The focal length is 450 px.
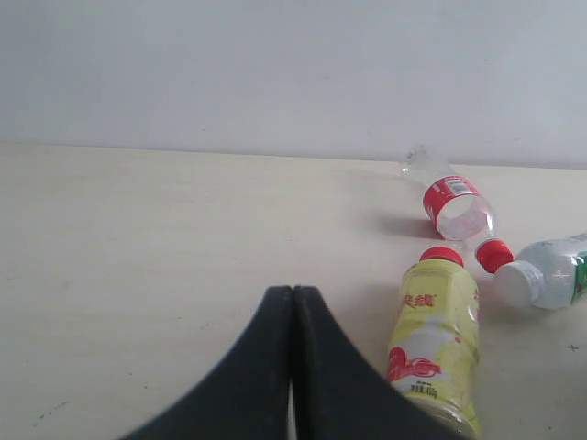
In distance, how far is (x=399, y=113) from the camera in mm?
693

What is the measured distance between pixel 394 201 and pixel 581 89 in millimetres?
372

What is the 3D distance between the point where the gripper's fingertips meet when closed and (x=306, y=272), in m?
0.336

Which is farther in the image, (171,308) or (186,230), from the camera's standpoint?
(186,230)

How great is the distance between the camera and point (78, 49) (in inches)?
23.11

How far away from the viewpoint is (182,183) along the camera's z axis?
589 mm

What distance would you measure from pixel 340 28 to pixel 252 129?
0.617 feet

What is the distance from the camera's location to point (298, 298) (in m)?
0.107

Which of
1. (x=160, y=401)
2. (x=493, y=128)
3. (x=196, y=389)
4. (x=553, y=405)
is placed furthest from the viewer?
(x=493, y=128)

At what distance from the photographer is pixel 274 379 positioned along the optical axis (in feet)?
0.243

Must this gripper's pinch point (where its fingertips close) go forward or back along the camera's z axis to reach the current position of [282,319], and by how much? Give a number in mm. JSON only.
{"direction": "back", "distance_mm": 24}

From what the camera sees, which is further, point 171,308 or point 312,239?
point 312,239

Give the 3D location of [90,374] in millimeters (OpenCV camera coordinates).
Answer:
(-145, 126, 328)

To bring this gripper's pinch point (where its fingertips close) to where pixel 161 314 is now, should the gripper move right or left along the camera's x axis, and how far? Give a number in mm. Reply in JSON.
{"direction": "left", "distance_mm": 112}

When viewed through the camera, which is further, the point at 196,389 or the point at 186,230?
the point at 186,230

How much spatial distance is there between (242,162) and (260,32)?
0.180 metres

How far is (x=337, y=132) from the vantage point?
27.41 inches

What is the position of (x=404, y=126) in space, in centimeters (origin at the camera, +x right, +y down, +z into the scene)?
(17.5, -11.5, 70.5)

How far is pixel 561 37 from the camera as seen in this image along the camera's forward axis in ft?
2.163

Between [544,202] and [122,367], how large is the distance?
586mm

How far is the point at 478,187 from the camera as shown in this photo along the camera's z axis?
667mm

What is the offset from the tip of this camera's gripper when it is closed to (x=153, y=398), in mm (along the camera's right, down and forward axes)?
(-98, 106, 197)

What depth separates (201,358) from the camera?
0.349 meters

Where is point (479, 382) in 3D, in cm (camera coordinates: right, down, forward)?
(14.7, 14.3, 35.7)

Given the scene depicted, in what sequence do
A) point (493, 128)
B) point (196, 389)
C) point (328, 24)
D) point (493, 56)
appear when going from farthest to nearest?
point (493, 128), point (493, 56), point (328, 24), point (196, 389)

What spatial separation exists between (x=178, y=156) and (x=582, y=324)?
52.7 centimetres

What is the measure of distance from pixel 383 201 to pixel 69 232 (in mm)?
377
